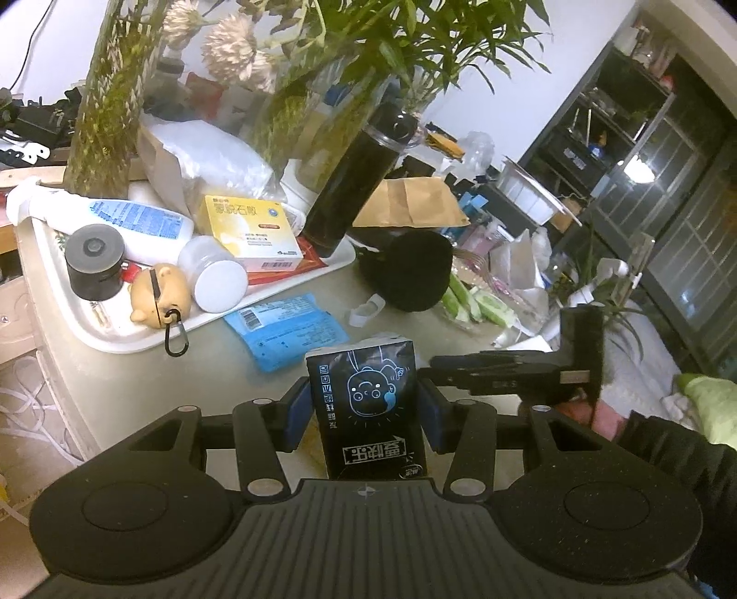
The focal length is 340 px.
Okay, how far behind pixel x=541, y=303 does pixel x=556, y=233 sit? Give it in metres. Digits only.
0.500
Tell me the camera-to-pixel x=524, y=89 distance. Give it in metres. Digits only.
1.146
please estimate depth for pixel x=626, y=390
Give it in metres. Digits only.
1.157
